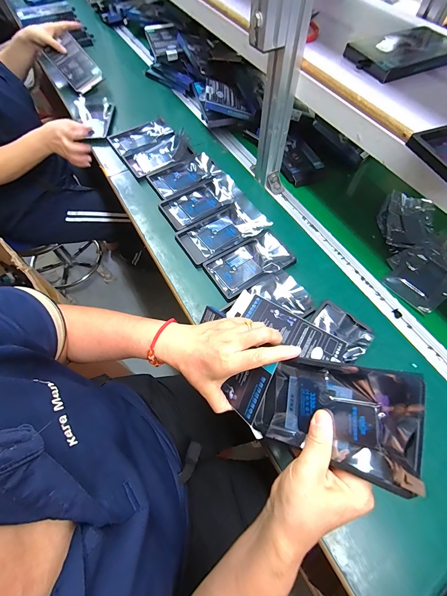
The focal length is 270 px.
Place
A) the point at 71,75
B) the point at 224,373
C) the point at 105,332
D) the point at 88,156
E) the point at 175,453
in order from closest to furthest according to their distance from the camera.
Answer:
the point at 224,373
the point at 105,332
the point at 175,453
the point at 88,156
the point at 71,75

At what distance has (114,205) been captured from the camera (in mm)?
922

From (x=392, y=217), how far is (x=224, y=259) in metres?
0.372

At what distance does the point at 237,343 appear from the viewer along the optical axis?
315 mm

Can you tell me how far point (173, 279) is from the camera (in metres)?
0.511

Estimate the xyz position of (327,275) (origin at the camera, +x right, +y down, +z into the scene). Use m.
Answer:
(0.197, -0.042, 0.512)

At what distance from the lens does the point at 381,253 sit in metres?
0.547

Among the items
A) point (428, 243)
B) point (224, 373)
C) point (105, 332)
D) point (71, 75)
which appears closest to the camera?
point (224, 373)

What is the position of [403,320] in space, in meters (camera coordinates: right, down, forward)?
(0.316, 0.040, 0.476)

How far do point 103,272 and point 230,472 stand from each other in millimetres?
1042

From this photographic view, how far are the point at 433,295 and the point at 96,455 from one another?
572 millimetres

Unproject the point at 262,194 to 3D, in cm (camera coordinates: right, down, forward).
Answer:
(9.0, -24.0, 63.2)

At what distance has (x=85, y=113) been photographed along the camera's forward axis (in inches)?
28.75

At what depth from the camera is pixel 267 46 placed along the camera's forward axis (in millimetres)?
397

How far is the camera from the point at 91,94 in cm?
75.9

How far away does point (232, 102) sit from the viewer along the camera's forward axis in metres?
0.668

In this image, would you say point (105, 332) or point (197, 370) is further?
point (105, 332)

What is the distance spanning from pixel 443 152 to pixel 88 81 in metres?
0.939

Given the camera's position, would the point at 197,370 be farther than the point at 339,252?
No

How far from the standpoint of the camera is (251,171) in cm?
64.9

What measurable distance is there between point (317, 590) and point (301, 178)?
0.983 m

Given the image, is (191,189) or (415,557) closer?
(415,557)

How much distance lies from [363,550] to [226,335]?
1.033 ft
